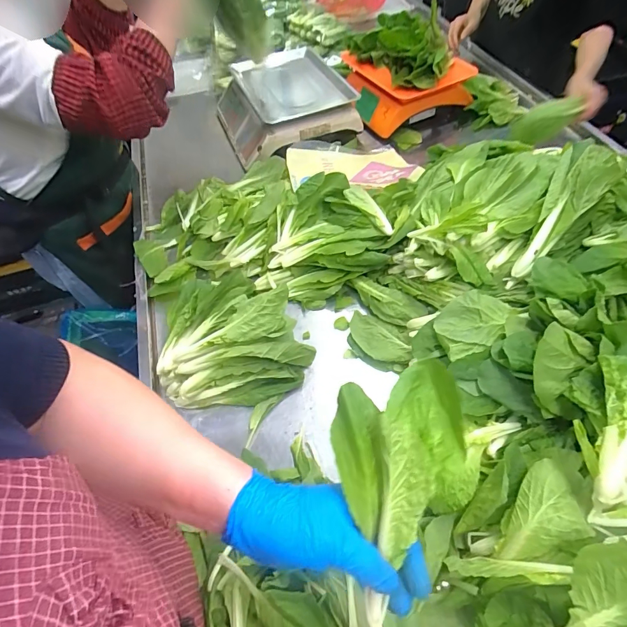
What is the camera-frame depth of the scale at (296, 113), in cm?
104.7
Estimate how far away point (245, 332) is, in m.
0.566
